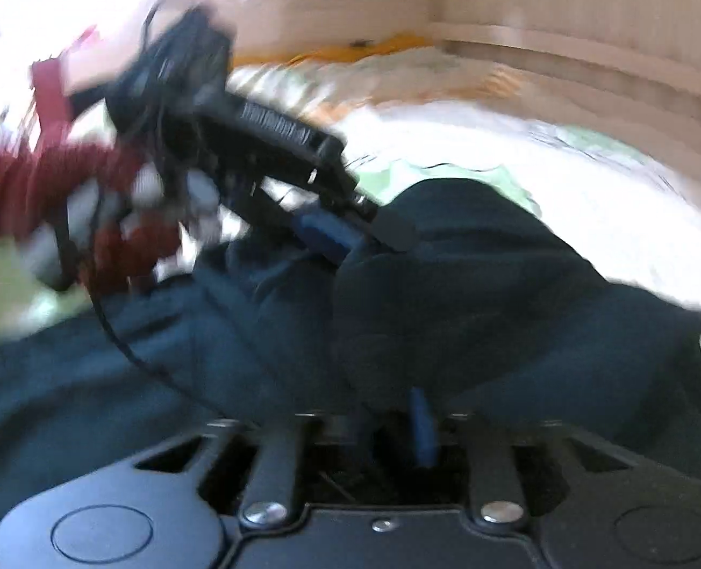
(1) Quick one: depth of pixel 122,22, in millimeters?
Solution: 758 mm
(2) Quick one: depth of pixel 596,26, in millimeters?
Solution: 767 mm
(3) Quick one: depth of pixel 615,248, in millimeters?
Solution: 328 mm
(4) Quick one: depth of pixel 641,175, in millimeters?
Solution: 460 mm
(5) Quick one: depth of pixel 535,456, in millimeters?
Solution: 71 mm
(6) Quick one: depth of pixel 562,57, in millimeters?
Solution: 894 mm
